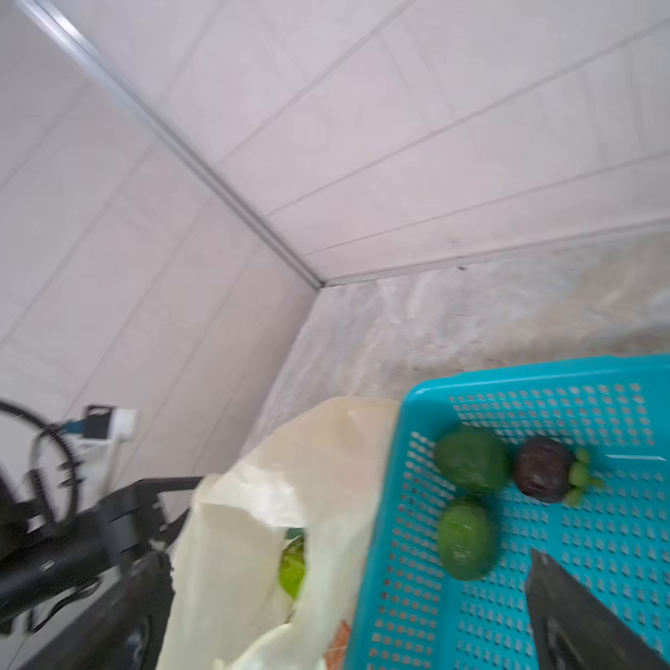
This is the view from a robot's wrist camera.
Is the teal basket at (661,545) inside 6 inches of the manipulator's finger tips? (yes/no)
No

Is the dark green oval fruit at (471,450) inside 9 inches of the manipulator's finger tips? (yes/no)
No

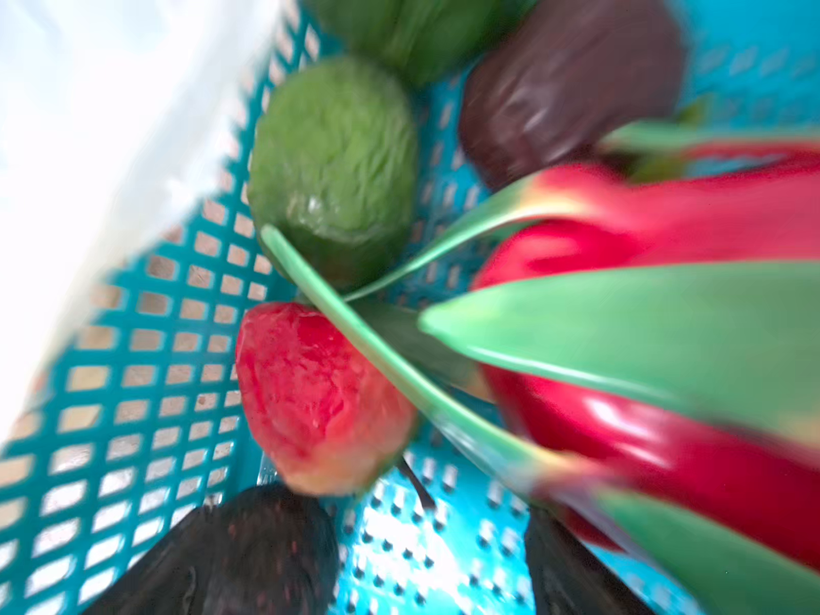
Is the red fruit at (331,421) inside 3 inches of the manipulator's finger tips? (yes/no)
Yes

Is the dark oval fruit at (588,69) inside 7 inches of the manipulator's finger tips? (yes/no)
Yes

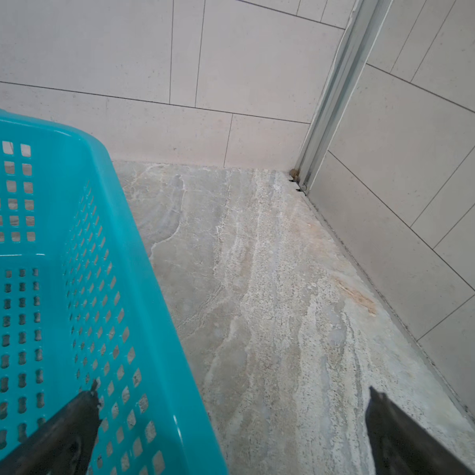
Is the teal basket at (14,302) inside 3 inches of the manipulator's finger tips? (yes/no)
No

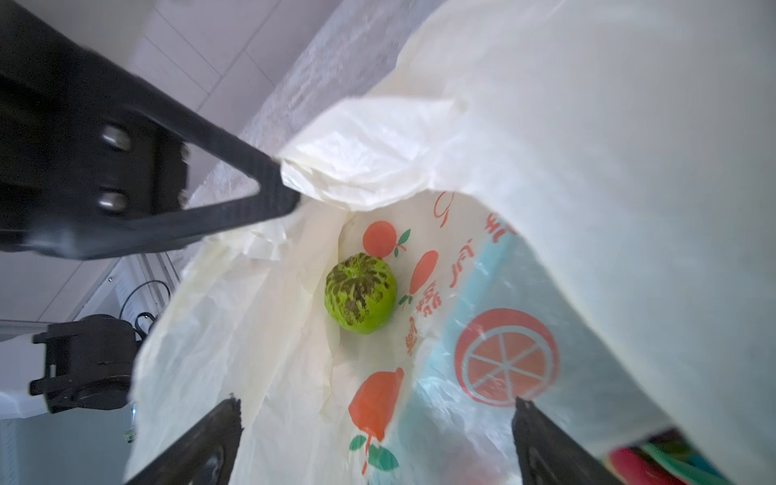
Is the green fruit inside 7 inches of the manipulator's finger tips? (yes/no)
Yes

